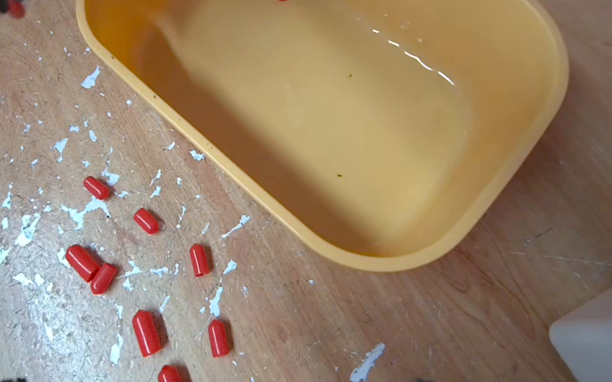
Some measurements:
The real-world distance between the spot at column 119, row 176 and the small white square bin near column 611, row 344 is approximately 0.263 meters.
Looking at the spot at column 166, row 73 and the small white square bin near column 611, row 344, the one further back is the spot at column 166, row 73.
The spot at column 450, row 162 appears at a camera distance of 0.261 meters.
Straight-line distance, the spot at column 254, row 307 to the spot at column 166, row 73: 0.165 meters.
The distance from the camera to the spot at column 254, row 307 is 0.225 meters.
Going straight from the spot at column 174, row 140 to the spot at column 476, row 133 covers 0.193 meters.
